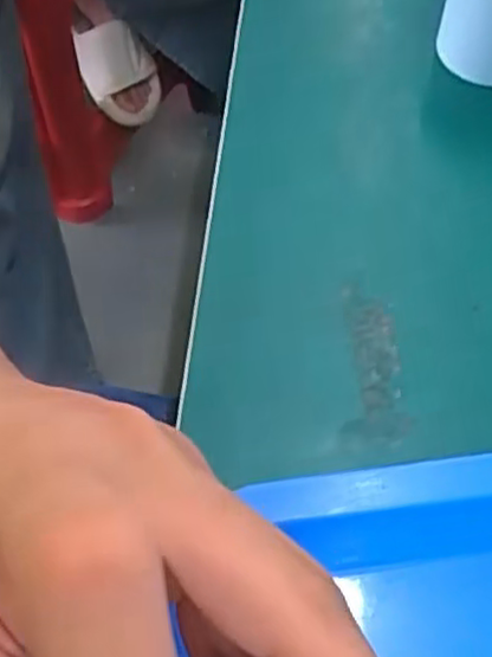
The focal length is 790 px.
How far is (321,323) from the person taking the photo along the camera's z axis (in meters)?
0.31

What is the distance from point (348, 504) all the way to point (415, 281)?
0.12 m

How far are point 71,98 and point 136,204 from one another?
7.68 inches

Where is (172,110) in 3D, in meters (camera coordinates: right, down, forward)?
(-0.126, -0.362, 1.303)

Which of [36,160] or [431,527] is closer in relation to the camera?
[431,527]

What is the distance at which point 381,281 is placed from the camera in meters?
0.33

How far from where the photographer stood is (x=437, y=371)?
0.31m

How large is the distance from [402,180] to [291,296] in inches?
3.36

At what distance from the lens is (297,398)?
0.30 m

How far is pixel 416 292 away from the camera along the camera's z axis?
328 millimetres

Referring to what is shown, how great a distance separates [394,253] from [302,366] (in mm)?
70

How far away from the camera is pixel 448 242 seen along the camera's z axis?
343 millimetres

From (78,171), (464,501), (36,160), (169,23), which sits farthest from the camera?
(78,171)

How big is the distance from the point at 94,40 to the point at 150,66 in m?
0.11

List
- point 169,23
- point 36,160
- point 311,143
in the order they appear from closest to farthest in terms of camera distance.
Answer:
point 311,143 → point 36,160 → point 169,23

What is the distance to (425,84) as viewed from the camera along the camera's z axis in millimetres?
385

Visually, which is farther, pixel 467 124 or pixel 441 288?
pixel 467 124

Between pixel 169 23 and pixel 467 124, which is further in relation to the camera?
pixel 169 23

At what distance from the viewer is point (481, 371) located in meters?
0.32

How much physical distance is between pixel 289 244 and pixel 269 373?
61 mm

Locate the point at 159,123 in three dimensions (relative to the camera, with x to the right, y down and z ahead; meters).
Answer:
(-0.147, -0.340, 1.299)

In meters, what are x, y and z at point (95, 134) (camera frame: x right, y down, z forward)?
(-0.233, -0.297, 1.189)

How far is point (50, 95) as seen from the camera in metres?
1.10
